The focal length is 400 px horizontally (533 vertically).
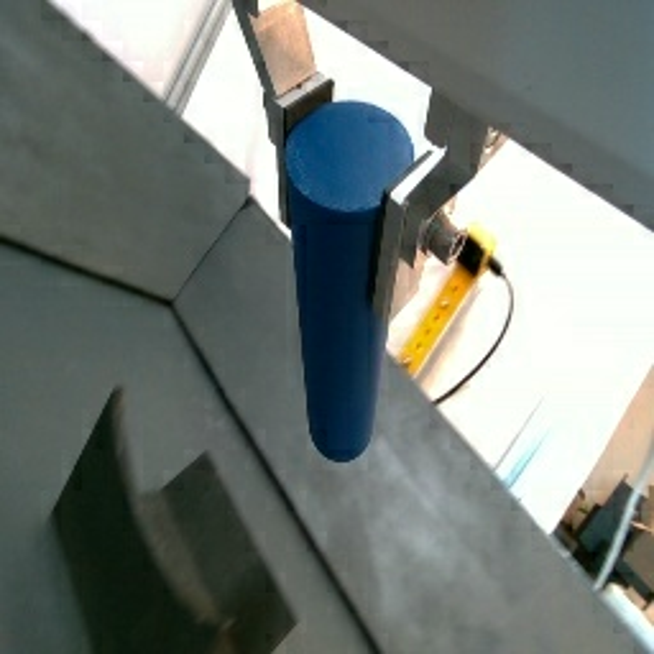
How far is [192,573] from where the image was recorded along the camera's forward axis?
10.60 inches

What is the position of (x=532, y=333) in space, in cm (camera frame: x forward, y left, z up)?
(54.3, -29.1, -0.4)

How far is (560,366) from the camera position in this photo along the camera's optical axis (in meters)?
0.518

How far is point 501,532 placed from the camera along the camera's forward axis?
41.5 cm

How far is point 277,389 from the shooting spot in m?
0.486

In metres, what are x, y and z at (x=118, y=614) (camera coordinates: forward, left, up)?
(0.198, 0.100, -0.107)

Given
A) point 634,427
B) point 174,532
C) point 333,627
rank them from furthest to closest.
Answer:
point 634,427 > point 333,627 > point 174,532

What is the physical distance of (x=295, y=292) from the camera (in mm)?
576

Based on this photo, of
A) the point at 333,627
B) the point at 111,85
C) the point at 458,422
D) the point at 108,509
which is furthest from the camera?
the point at 458,422

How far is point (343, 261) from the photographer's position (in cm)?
12.3

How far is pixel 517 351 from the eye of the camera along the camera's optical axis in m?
0.549

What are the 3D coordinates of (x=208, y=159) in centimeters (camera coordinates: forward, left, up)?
(61.2, 17.0, 19.6)

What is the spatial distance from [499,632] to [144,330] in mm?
438

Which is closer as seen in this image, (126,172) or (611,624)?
(611,624)

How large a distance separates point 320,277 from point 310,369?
1.93 inches

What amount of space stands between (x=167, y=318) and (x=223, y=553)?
1.027ft

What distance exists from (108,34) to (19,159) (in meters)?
0.552

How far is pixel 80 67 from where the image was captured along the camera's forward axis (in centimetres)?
44.6

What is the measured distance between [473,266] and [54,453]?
1.612 feet

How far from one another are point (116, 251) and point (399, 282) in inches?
17.79

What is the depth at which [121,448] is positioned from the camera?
0.217m

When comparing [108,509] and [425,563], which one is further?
[425,563]

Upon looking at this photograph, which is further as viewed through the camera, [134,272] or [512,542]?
[134,272]
